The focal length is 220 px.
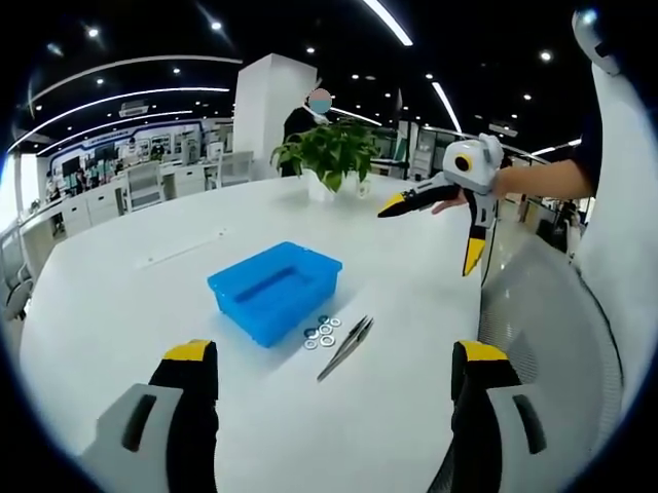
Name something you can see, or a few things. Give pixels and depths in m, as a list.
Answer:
- container [273,289]: 0.337 m
- potted plant [326,159]: 0.718 m

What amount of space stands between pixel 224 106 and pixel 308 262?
6173 millimetres

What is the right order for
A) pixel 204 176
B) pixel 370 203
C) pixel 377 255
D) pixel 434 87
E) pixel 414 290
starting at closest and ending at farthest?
pixel 414 290, pixel 377 255, pixel 370 203, pixel 204 176, pixel 434 87

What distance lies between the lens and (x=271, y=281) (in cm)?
35.2

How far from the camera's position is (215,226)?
0.555 metres

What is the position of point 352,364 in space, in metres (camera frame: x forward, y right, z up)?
(0.226, 0.022, -0.136)

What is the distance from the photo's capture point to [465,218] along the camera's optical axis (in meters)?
0.873

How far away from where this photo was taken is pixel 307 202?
0.824m

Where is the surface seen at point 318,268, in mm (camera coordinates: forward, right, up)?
(356, -24, -34)

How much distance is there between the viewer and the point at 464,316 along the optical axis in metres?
0.300

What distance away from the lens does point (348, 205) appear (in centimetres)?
82.1

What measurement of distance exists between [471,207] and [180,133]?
661.0 cm

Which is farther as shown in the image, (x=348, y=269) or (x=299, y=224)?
(x=299, y=224)

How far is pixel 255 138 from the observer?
2.928 m

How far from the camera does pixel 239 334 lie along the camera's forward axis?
9.74 inches

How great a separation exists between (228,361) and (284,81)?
375.4 centimetres

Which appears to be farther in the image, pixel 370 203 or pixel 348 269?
pixel 370 203

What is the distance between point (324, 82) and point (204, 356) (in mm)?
5177
